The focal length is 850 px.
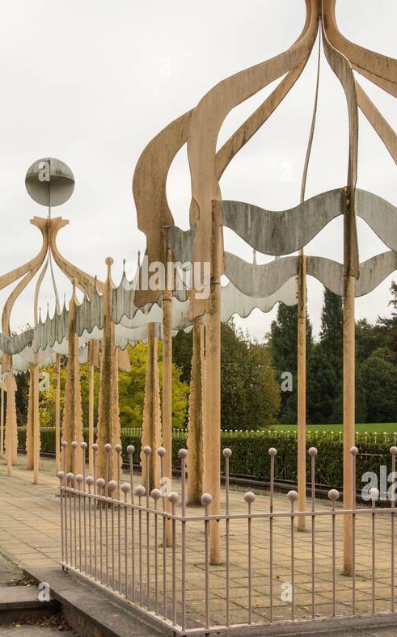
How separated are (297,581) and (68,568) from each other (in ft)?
6.02

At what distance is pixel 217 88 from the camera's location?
6867 mm

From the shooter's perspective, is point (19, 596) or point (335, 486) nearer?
point (19, 596)

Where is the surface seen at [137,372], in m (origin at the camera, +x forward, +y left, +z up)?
(22.88, 1.66, -1.45)

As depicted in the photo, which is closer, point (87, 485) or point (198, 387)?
point (87, 485)

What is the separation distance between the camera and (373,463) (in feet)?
42.9

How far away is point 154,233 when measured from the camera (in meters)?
8.10

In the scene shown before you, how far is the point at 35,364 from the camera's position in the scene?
17623 mm

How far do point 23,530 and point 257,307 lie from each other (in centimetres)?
409

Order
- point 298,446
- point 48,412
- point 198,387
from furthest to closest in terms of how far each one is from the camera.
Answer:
point 48,412 > point 198,387 > point 298,446

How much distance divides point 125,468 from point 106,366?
294 inches

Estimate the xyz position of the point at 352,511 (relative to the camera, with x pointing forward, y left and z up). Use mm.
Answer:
(5215, -937, -1172)

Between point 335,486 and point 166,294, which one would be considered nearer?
point 166,294

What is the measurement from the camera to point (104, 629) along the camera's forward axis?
513 centimetres

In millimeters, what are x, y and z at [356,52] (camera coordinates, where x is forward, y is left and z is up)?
(7384, -1357, 2298)

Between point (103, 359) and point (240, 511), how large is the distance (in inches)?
112

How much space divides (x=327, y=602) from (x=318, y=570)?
52.8 inches

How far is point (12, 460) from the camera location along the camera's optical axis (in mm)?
20343

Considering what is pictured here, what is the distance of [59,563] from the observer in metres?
7.37

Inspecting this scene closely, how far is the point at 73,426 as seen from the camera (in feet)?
44.2

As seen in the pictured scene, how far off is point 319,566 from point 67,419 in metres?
7.33

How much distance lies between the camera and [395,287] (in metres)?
10.2

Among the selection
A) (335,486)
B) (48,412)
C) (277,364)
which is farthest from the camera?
(277,364)
